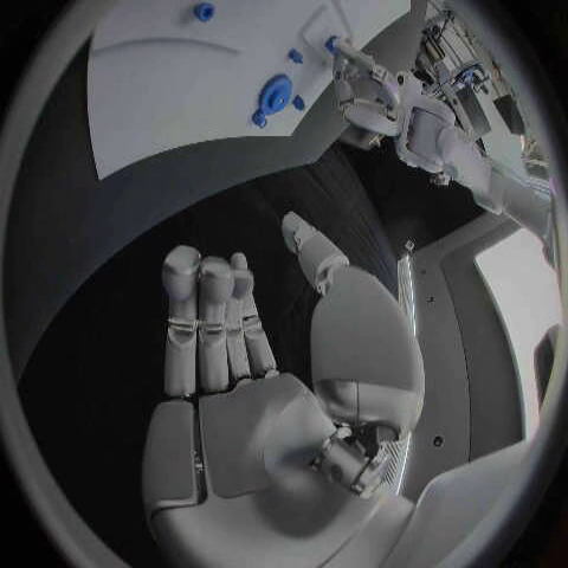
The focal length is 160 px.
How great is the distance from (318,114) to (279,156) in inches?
6.04

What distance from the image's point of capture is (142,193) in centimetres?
15.8

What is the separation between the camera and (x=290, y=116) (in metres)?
0.266

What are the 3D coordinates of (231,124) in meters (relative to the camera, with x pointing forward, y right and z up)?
(0.188, -0.072, 0.191)

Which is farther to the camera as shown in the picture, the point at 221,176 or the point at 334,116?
the point at 334,116

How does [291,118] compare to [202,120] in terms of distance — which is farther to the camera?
[291,118]

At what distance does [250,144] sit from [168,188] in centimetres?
17.3

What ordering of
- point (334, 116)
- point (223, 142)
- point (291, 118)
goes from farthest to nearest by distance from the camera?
point (334, 116), point (291, 118), point (223, 142)

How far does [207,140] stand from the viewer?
0.181 m

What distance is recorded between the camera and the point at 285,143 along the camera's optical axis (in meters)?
0.376

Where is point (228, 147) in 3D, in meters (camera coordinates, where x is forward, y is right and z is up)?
(0.234, -0.088, 0.192)

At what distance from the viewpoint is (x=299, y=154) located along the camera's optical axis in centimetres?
52.0

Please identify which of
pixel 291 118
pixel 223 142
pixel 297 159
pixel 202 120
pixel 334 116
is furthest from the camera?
pixel 297 159

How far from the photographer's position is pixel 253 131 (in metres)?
0.239

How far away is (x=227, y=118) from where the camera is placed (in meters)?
0.173

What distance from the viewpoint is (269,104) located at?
182mm

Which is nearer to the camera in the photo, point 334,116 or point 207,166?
point 207,166

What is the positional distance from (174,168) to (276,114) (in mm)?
195

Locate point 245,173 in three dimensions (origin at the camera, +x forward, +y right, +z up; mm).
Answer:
(361, -85, 223)

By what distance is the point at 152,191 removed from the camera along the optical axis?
0.171 m

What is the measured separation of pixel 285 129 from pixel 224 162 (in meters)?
0.160

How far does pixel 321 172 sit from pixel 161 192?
5.727 feet

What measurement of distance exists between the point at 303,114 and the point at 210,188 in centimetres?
25.3
